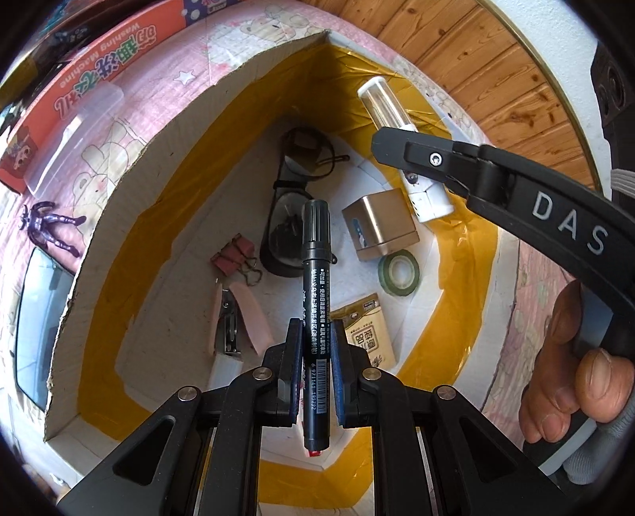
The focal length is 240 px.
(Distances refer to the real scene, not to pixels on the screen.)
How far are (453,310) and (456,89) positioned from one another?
442 millimetres

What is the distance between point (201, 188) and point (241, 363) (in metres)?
0.125

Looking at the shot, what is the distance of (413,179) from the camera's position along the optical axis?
0.328ft

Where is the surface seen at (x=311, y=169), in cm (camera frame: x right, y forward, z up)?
(-0.2, 22.0, 8.9)

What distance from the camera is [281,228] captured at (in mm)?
194

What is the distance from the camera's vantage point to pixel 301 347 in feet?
0.337

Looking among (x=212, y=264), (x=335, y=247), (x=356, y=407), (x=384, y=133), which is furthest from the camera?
(x=335, y=247)

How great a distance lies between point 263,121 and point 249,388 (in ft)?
0.585

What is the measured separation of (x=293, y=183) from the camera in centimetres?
19.1

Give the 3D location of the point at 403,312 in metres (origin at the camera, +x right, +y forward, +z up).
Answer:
(0.093, 0.240, -0.052)

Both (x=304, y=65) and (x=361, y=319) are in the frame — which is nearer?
(x=304, y=65)

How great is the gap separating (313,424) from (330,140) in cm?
23.4

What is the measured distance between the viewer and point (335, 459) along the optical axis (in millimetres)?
185

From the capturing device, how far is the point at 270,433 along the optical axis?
0.597 feet

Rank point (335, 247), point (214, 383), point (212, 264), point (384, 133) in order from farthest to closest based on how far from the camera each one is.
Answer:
point (335, 247)
point (212, 264)
point (214, 383)
point (384, 133)

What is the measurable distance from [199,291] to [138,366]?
88 mm

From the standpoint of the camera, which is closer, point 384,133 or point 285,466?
point 384,133

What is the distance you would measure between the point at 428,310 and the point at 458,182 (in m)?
0.180

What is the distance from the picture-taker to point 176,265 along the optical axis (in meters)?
0.175

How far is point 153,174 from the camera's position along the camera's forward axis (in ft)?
0.286

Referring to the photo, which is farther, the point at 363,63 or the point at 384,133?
the point at 363,63

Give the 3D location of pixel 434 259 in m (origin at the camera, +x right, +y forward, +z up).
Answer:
(0.136, 0.252, 0.004)

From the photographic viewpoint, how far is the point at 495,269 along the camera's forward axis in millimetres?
166
